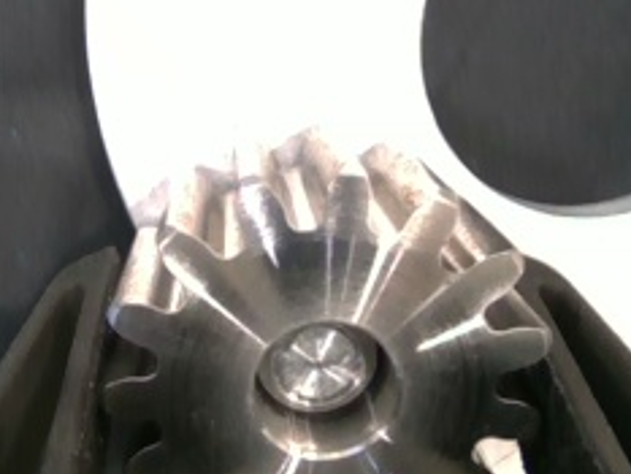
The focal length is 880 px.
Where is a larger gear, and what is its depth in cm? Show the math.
Location: (318, 364)
Edges: (122, 283), (523, 431)
Size in the image = sqrt((523 - 122)^2 + (431 - 283)^2) = 427 px
Physical size: about 4.8 cm
Distance = focal length * physical size / size in the image = 880 * 4.8 / 427 = 9.9 cm
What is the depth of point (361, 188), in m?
0.10
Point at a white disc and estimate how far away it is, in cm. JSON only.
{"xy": [236, 23], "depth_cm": 11.7}
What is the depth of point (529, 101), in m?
0.13
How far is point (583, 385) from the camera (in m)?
0.09
